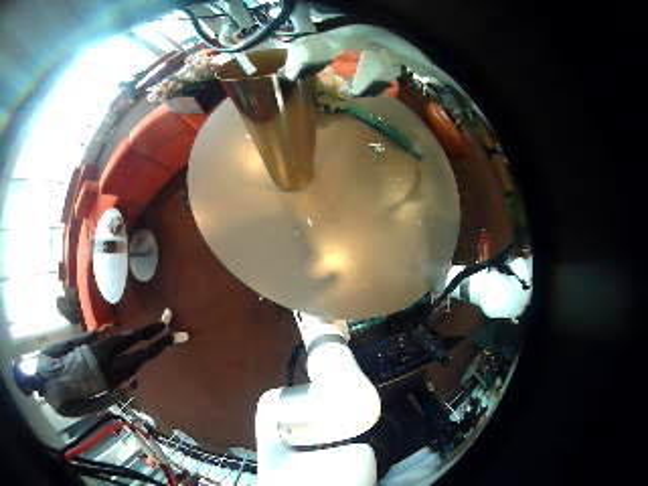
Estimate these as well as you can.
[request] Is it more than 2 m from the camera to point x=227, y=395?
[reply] nope
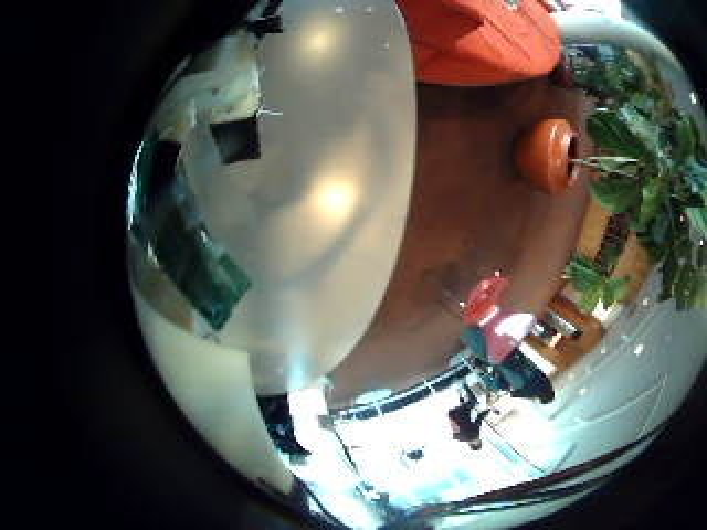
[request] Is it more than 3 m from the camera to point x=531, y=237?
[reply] nope
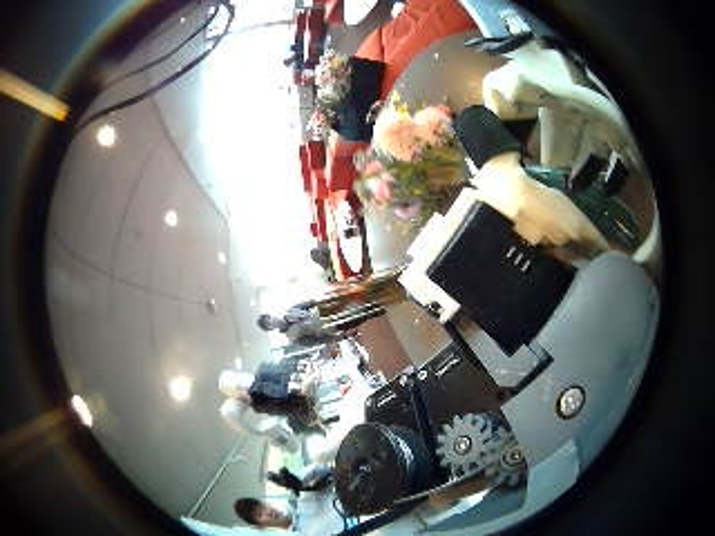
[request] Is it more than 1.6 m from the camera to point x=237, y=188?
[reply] yep
